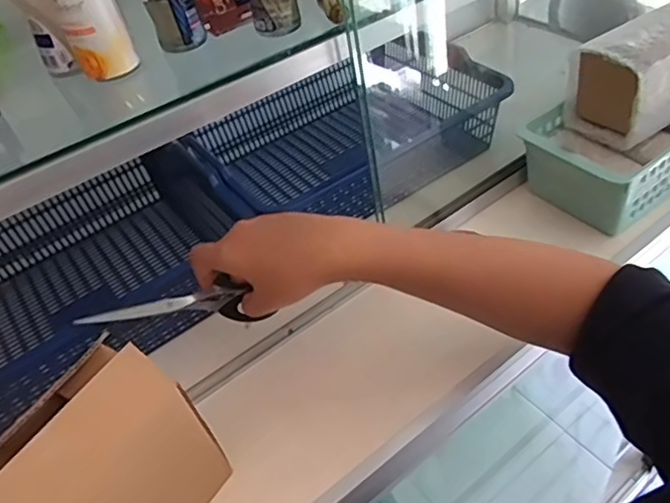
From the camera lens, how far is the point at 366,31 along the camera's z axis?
4.372ft

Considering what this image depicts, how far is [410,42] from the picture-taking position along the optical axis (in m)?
1.283

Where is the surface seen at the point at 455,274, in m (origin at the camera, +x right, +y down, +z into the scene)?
(0.088, 0.016, 0.415)

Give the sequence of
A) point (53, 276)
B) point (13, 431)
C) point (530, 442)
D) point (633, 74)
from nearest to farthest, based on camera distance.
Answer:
point (13, 431) → point (633, 74) → point (53, 276) → point (530, 442)

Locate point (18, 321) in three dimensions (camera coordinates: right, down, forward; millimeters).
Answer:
(-329, 73, 643)

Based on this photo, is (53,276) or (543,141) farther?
(53,276)

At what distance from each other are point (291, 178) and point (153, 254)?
0.189m

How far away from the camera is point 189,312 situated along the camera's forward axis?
490 millimetres

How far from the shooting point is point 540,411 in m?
1.399

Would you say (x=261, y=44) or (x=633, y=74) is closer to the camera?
(x=261, y=44)

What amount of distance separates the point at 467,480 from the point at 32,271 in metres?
1.119

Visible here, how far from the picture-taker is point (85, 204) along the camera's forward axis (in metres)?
0.713

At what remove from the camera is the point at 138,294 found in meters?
0.643

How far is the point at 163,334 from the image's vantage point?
19.37 inches

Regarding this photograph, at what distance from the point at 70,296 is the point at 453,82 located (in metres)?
0.522

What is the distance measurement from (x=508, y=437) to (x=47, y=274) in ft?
3.700

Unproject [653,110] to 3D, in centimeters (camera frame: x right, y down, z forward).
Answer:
(32.2, -14.3, 56.2)

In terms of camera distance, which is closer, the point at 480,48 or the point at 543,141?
the point at 543,141

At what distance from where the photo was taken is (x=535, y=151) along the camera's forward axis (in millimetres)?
585

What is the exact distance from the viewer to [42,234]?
0.699 metres

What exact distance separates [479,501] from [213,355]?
109.0 centimetres

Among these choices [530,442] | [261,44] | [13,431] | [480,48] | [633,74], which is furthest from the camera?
[530,442]

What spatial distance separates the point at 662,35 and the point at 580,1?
414 millimetres
